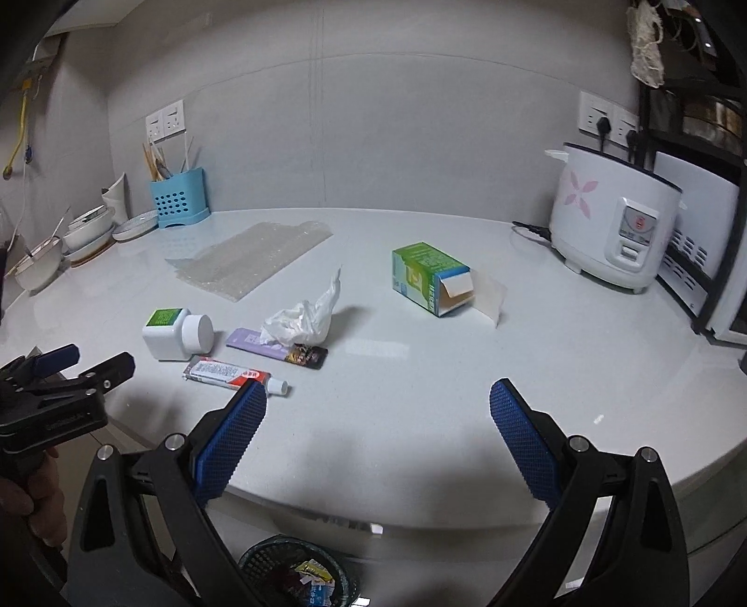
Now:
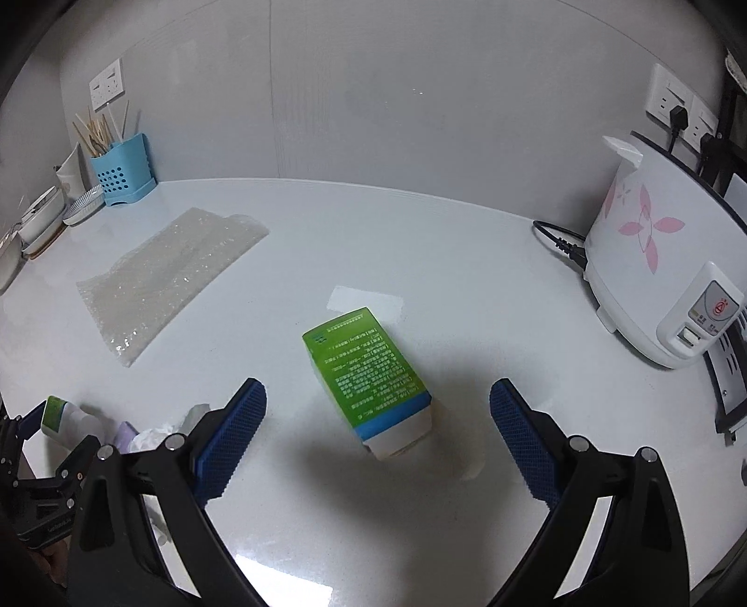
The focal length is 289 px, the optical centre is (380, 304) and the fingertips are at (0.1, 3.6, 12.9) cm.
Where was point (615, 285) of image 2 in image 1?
[571, 238]
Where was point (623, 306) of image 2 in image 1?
[579, 248]
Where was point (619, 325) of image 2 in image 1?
[581, 264]
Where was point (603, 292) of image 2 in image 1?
[565, 247]
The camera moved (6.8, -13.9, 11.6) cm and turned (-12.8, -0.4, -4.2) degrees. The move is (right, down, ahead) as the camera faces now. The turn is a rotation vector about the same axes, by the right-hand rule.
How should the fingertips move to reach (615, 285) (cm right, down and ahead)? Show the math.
In image 1: (571, 238)
Lens distortion: too large to triangulate
Depth: about 22.0 cm
Right of the camera: about 23.8 cm
Down from the camera: about -2.0 cm
From the fingertips = (right, down, depth) - fingertips = (23.8, -2.0, 22.0) - (0.1, 3.6, 12.9) = (23.7, -5.6, 9.1) cm
Would closing now pinch that exact spot? no
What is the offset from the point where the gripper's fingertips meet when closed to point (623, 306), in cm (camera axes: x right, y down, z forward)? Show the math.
In image 1: (579, 248)
Lens distortion: too large to triangulate
Depth: about 21.1 cm
Right of the camera: about 24.2 cm
Down from the camera: about 0.1 cm
From the fingertips = (right, down, depth) - fingertips = (24.2, 0.1, 21.1) - (0.1, 3.6, 12.9) = (24.1, -3.5, 8.2) cm
Would closing now pinch that exact spot? no
